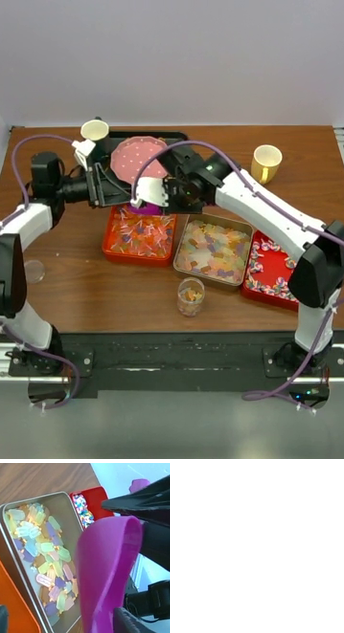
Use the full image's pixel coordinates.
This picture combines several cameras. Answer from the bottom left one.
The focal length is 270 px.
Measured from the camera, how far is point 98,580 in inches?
6.58

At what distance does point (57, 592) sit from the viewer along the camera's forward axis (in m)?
0.438

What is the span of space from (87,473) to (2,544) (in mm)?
462

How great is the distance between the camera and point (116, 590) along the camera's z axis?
0.656ft

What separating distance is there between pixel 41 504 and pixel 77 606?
0.618ft

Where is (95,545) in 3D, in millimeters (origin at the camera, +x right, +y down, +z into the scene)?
(7, -1, 179)

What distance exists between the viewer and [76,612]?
43.4 cm

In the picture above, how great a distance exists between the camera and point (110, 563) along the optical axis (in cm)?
16.6

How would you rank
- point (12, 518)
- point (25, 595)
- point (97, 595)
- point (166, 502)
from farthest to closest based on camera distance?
point (12, 518) > point (25, 595) > point (166, 502) > point (97, 595)

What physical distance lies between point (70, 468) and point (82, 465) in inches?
3.35

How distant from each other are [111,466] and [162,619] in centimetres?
45.4

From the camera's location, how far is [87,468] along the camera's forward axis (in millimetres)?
738

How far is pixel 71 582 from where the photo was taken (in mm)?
489

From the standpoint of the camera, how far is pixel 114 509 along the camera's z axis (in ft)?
0.792

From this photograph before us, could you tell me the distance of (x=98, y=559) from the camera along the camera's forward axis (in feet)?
0.568

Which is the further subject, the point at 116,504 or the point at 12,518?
the point at 12,518

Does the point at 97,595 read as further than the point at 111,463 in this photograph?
No

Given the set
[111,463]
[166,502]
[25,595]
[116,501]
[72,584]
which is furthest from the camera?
[111,463]

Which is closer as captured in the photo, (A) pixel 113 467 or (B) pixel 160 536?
(B) pixel 160 536

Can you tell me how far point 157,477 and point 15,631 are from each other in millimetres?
629

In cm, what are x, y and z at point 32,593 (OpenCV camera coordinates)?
(-6.2, 5.4, 31.8)

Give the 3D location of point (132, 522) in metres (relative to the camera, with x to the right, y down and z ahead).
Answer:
(0.034, -0.018, 0.198)
